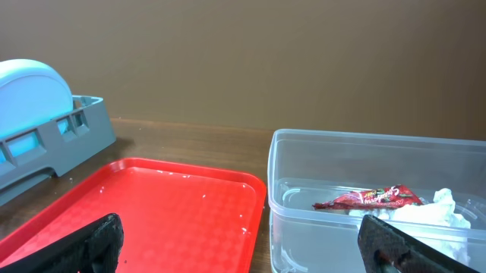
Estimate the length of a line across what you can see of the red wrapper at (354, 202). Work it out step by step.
Physical size ≈ 13.5 cm
Edges: (315, 208), (414, 194)
Size in the image = √((414 − 315)² + (208 − 194)²) = 100 px
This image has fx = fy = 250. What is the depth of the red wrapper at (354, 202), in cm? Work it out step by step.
Depth = focal length × physical size / size in the image = 250 × 13.5 / 100 = 33.8 cm
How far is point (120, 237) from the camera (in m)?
0.094
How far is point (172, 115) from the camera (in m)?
0.677
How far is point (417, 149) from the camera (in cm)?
36.1
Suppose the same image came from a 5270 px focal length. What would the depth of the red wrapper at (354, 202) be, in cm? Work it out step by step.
Depth = focal length × physical size / size in the image = 5270 × 13.5 / 100 = 711.5 cm
